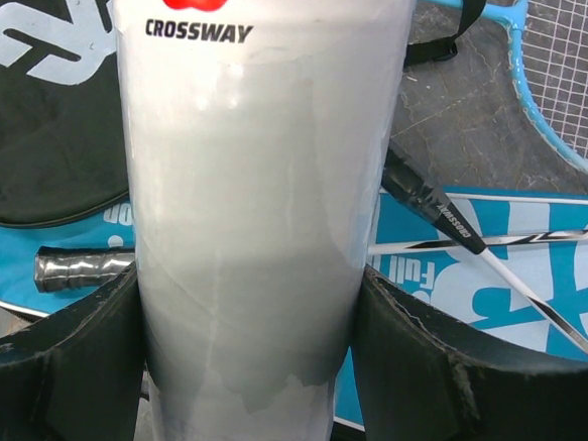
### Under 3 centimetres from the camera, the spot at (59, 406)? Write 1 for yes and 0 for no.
0

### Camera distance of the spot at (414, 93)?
Its depth is about 32.6 centimetres.

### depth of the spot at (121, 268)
26.3 centimetres or so.

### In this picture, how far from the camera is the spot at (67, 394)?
The camera is 7.2 centimetres from the spot at (67, 394).

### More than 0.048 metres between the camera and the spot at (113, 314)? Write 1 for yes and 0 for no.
1

